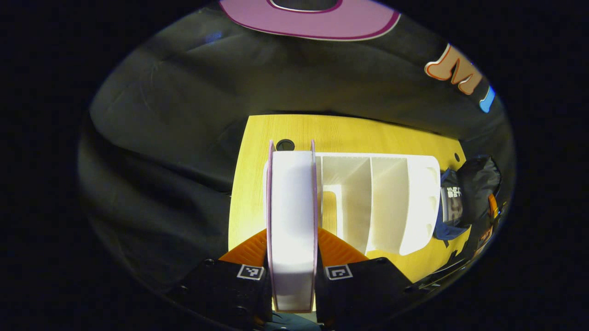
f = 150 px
- camera depth of point 206,193: 23.6 inches
- point 308,125 z distance from camera: 17.8 inches
- closer: point 306,234 or point 325,213: point 306,234
- farther from viewpoint point 378,148 vs point 266,276: point 378,148
- lens-to-point 256,262 distance: 3.1 inches
